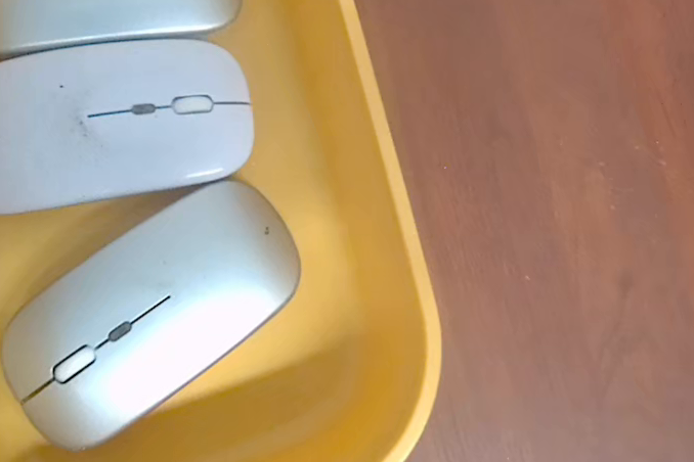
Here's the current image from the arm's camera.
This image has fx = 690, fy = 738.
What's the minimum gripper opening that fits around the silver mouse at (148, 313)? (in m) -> 0.056 meters
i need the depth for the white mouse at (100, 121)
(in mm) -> 262 millimeters
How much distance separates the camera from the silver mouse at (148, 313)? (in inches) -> 9.8 inches
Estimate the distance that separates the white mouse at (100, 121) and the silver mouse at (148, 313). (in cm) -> 7.0 centimeters
